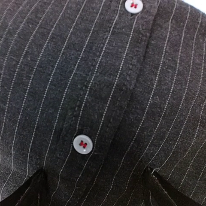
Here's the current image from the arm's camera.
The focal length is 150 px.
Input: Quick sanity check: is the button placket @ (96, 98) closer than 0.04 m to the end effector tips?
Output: no
